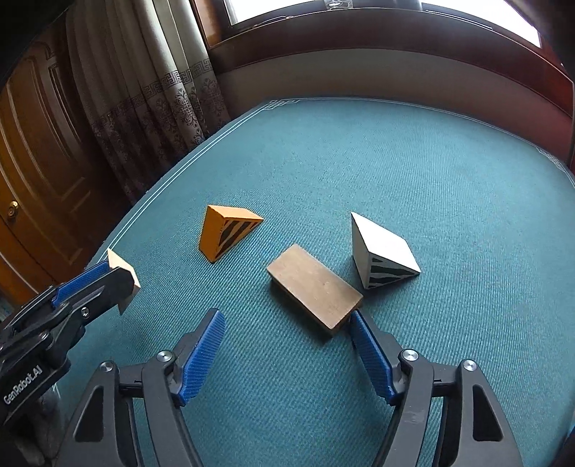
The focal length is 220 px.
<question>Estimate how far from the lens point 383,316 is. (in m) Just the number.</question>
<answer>0.120</answer>
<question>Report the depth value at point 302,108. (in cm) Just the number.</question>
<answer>37.5</answer>
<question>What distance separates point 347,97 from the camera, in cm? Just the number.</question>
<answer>38.3</answer>
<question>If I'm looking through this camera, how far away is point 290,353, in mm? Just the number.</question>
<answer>120</answer>
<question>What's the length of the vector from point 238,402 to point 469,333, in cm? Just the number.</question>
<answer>14.7</answer>
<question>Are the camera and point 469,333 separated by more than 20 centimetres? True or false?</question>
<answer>False.</answer>
